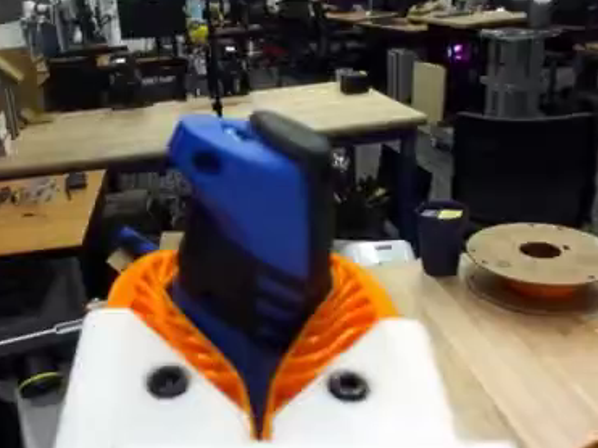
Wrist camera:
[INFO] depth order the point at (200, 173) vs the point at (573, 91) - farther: The point at (573, 91).
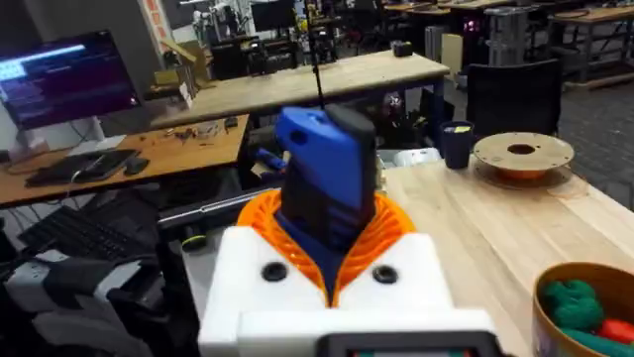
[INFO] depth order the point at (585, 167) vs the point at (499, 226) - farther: The point at (585, 167).
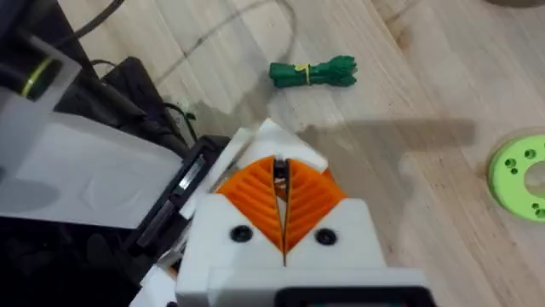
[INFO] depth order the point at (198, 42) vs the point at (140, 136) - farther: The point at (198, 42).
